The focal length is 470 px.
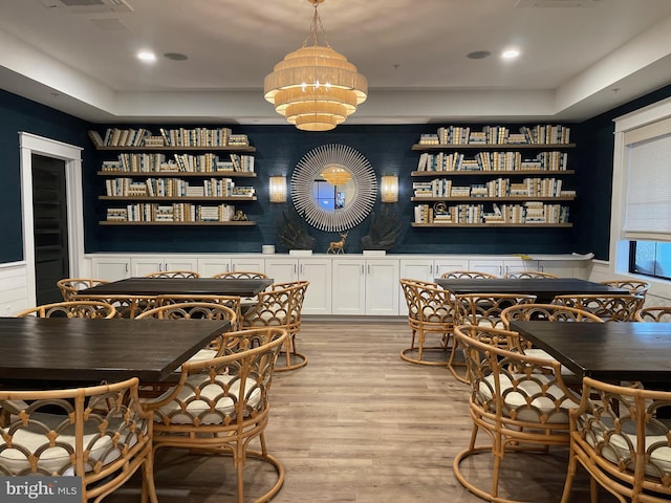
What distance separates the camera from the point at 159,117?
6203 millimetres

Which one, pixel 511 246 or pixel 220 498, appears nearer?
pixel 220 498

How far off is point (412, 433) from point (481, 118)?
4.58m

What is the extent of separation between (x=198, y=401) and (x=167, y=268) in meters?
4.52

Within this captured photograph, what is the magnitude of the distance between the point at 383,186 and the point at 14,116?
441 centimetres

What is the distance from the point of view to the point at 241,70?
17.1 feet

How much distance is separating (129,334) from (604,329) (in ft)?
8.26

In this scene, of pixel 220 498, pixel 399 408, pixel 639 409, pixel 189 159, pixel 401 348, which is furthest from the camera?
pixel 189 159

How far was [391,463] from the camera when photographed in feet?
8.75

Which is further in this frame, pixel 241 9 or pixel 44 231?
pixel 44 231

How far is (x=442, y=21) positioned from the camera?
388cm

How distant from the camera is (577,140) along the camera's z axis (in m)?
6.48

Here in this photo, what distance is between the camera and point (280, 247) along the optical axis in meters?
6.79

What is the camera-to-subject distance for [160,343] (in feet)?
7.32

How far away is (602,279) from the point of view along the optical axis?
5.78 meters

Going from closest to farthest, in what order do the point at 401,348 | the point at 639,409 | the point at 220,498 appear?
the point at 639,409, the point at 220,498, the point at 401,348

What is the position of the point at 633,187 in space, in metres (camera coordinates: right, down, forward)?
(3.28, -0.71, 5.18)

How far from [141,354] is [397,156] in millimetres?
5302

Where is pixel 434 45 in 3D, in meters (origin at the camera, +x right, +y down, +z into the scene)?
(0.93, -1.94, 4.43)

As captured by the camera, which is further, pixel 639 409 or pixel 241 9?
pixel 241 9

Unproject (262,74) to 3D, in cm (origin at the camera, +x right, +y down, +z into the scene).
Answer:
(-83, -201, 536)

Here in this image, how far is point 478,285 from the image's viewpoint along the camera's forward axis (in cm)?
436

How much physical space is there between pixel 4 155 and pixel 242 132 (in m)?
2.88
